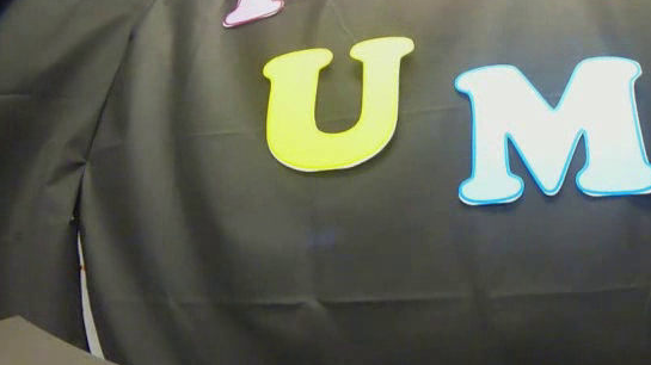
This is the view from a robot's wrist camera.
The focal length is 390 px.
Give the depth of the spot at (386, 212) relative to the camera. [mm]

694 mm

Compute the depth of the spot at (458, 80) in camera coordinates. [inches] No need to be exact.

26 in

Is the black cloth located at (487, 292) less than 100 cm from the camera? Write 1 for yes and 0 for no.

1

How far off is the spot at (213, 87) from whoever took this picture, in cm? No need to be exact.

88 cm

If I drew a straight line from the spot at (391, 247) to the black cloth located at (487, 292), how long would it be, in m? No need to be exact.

0.20 m

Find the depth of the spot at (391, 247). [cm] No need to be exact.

68 cm

